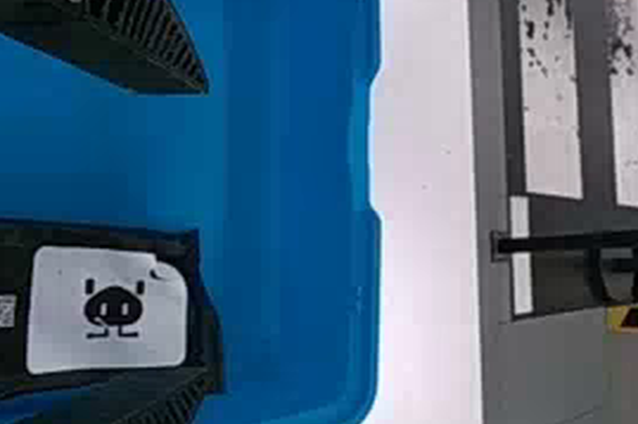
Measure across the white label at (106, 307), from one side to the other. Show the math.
Actual size ≈ 5.5 cm
Edges: (106, 249), (106, 368)
Size in the image = 368 − 249 = 119 px
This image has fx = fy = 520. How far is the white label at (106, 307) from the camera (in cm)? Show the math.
Distance = focal length × actual size / size in the image = 520 × 5.5 / 119 = 24.0 cm
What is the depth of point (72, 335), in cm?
23.1
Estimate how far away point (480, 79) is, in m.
1.701
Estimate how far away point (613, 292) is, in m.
2.157
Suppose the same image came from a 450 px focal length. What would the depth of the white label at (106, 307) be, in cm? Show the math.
Distance = focal length × actual size / size in the image = 450 × 5.5 / 119 = 20.8 cm
